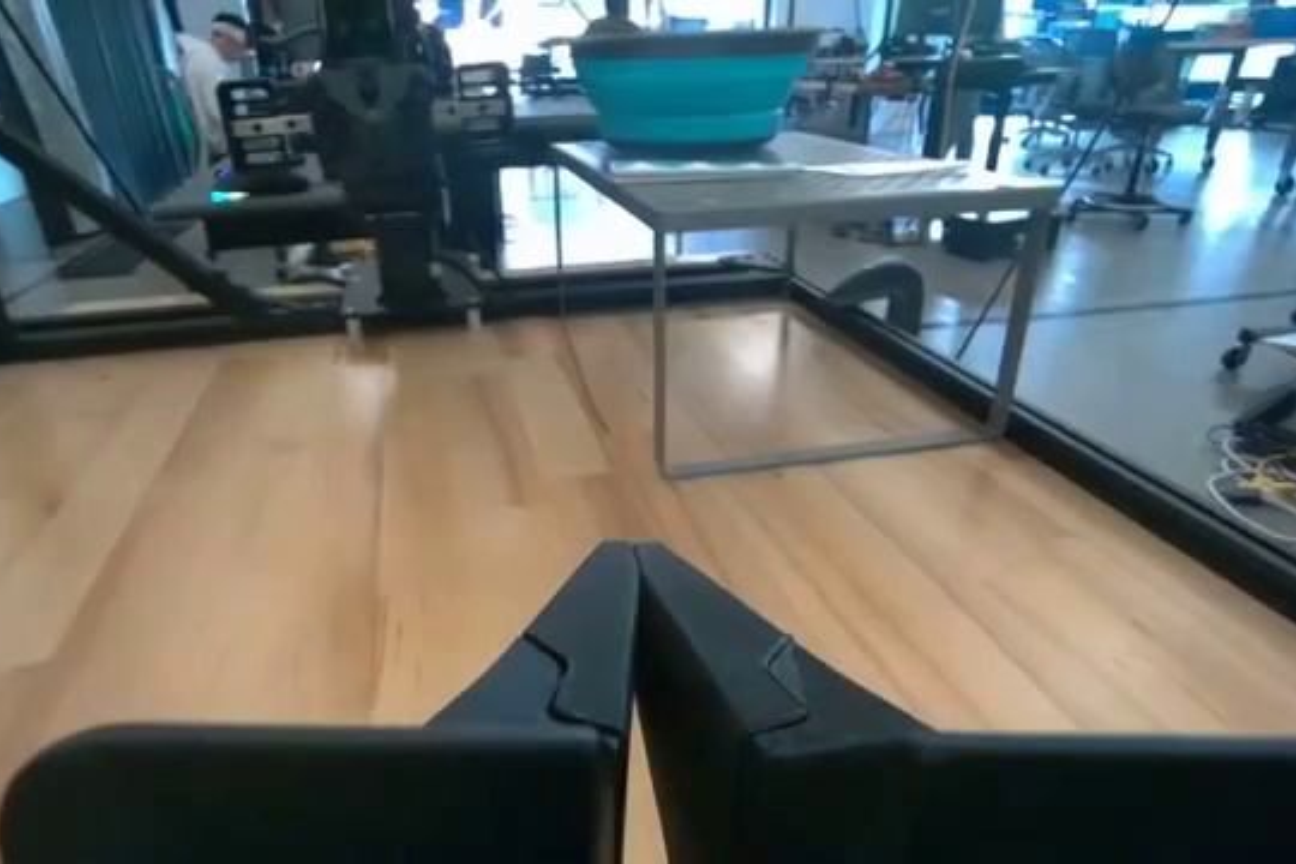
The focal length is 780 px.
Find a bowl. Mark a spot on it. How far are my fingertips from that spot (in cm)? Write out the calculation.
Where the fingertips would meet: at (644, 568), depth ≈ 10.9 cm
Bowl: at (685, 87), depth ≈ 50.9 cm
Forward = object depth - fingertip depth = 50.9 - 10.9 = 40.0 cm
Right of the fingertips ≈ 6.6 cm
Down from the fingertips ≈ -24.7 cm
Straight-line distance = √(forward² + right² + down²) = √(40.0² + 6.6² + (-24.7)²) = 47.5 cm
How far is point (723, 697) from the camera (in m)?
0.06
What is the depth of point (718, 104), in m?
0.52
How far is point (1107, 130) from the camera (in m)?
4.68
